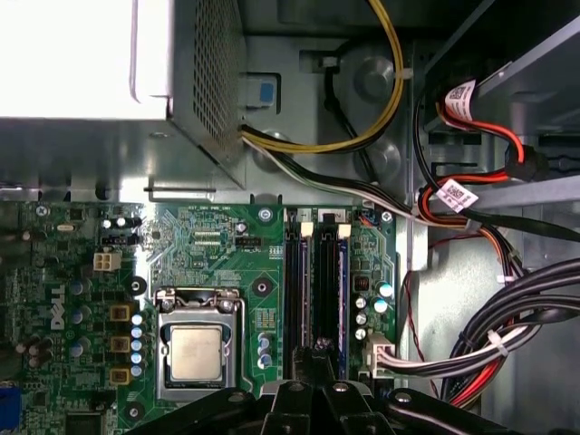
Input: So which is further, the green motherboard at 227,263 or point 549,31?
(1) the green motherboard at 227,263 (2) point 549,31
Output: (1) the green motherboard at 227,263
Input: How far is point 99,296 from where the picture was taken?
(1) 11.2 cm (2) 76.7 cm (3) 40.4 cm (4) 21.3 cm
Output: (4) 21.3 cm
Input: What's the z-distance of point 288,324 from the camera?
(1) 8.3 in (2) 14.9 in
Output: (1) 8.3 in
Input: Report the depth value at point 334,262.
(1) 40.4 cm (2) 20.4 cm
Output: (2) 20.4 cm
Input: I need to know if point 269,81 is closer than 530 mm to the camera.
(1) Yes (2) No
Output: (1) Yes
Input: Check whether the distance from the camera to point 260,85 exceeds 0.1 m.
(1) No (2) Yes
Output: (2) Yes
